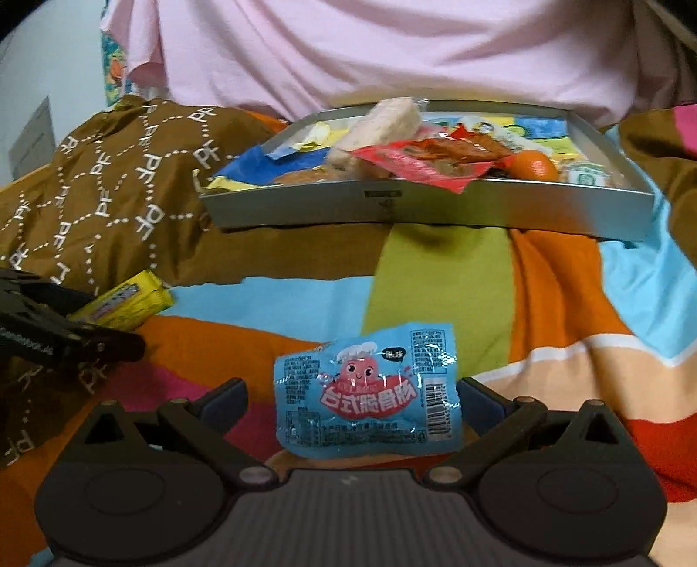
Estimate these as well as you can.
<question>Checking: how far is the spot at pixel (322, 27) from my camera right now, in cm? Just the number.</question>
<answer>32.1</answer>
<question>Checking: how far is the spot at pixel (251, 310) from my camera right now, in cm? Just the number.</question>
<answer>19.5</answer>
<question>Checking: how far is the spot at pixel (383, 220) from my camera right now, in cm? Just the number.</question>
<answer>20.9</answer>
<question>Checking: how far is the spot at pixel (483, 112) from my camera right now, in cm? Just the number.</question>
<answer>32.3</answer>
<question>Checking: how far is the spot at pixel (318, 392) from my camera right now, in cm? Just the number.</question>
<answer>14.0</answer>
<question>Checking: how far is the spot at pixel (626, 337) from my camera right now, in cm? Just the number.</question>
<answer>11.0</answer>
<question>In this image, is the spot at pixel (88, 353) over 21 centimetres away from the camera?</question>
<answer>No.</answer>
